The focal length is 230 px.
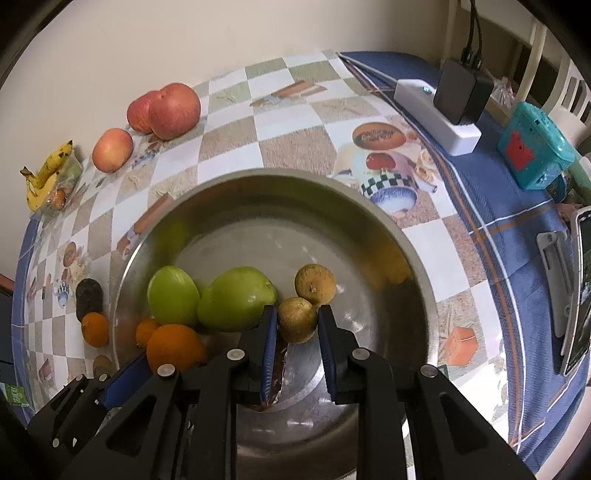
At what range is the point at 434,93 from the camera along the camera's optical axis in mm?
179

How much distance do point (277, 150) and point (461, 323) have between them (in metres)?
0.213

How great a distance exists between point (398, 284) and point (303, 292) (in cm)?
5.9

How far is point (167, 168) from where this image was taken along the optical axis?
220mm

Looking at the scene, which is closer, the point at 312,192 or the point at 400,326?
the point at 400,326

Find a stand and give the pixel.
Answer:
[556,283]

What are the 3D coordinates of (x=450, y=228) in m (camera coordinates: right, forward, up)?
(0.127, 0.153, 0.021)

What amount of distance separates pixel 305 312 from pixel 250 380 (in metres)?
0.057

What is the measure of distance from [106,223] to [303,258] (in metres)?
0.254

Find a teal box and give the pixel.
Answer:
(532,146)

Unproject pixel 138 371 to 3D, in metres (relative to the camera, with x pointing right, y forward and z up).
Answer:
(-0.098, 0.103, -0.074)

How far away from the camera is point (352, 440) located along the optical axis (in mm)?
106

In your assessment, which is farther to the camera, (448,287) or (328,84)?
(328,84)

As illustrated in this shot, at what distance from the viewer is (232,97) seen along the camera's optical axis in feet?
0.881

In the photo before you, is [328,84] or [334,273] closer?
[334,273]

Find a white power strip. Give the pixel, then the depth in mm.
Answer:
(438,116), 168 mm

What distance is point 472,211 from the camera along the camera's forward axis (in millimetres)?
150

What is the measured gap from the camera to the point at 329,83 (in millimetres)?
247

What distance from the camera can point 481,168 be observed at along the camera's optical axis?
164mm

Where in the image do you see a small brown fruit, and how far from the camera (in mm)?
(297, 319), 118 mm

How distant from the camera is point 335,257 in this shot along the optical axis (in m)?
0.159
